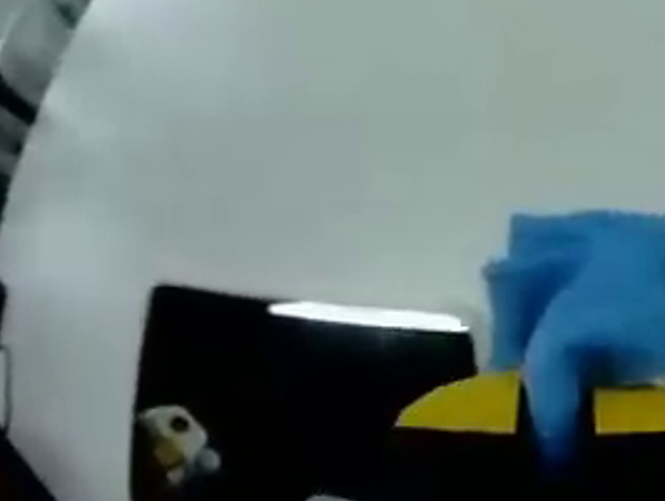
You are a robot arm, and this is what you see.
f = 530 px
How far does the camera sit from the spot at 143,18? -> 21.6 inches.
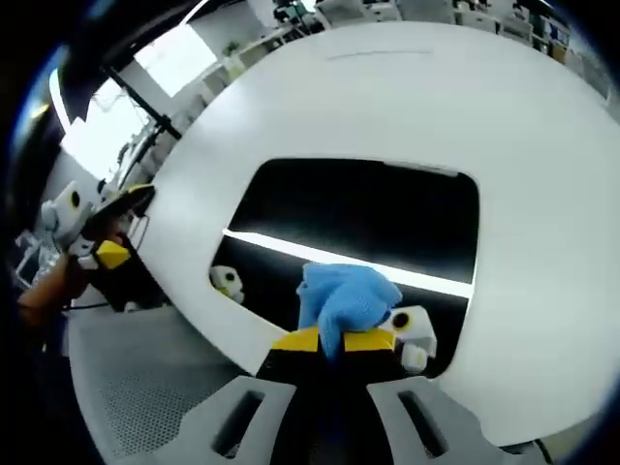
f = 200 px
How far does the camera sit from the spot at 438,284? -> 4.5 inches.
